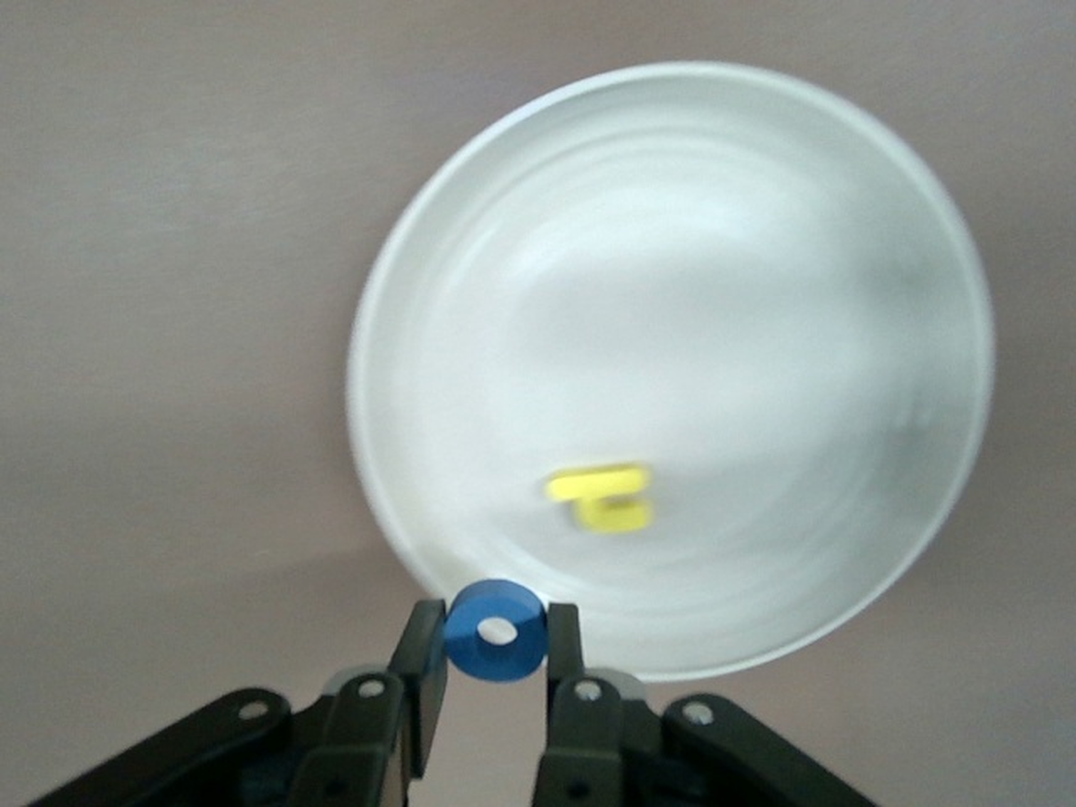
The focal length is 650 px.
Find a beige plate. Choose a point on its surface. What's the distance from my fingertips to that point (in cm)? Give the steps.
Where the fingertips would meet: pixel (499, 643), depth ≈ 16.4 cm
Beige plate: pixel (755, 251), depth ≈ 21.2 cm
Ahead = object depth - fingertip depth = 21.2 - 16.4 = 4.8 cm
Right of the fingertips ≈ 8.0 cm
Down from the fingertips ≈ -11.0 cm
Straight-line distance = √(ahead² + right² + down²) = √(4.8² + 8.0² + (-11.0)²) = 14.4 cm
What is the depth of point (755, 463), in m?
0.231
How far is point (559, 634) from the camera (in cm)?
14.1
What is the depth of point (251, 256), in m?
0.217
